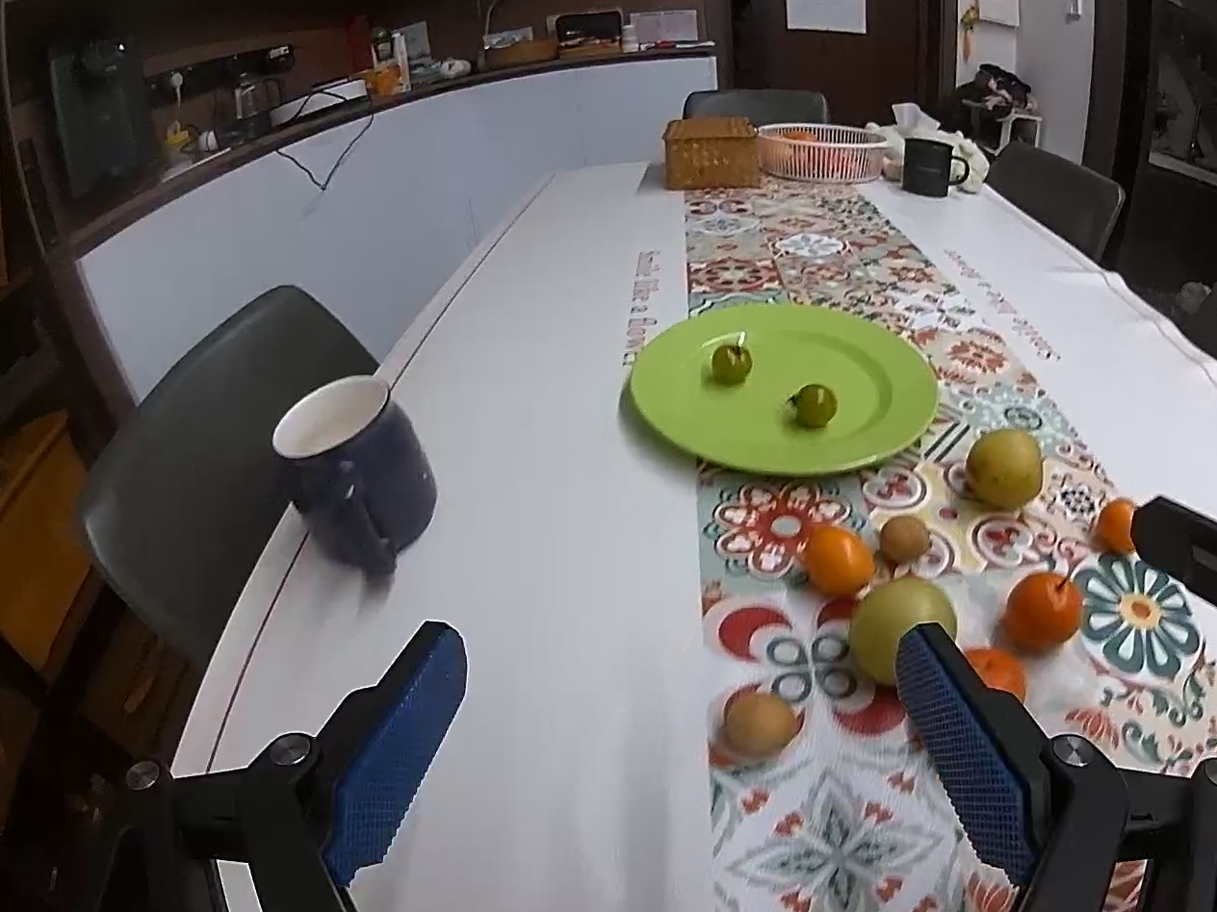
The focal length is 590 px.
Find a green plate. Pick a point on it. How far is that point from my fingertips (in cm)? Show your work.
Where the fingertips would meet: at (680, 622), depth: about 13.1 cm
Green plate: at (866, 391), depth: about 41.3 cm
Ahead = object depth - fingertip depth = 41.3 - 13.1 = 28.2 cm
Right of the fingertips: about 13.4 cm
Down from the fingertips: about -9.1 cm
Total distance = sqrt(ahead^2 + right^2 + down^2) = sqrt(28.2^2 + 13.4^2 + (-9.1)^2) = 32.5 cm
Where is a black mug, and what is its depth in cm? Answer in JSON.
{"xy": [928, 164], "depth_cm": 83.6}
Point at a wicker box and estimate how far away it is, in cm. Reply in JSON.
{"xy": [711, 149], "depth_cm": 85.7}
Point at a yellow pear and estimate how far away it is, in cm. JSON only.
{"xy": [1003, 468], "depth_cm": 29.8}
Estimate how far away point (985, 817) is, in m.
0.069
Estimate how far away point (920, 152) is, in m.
0.832
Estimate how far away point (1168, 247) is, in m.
1.535
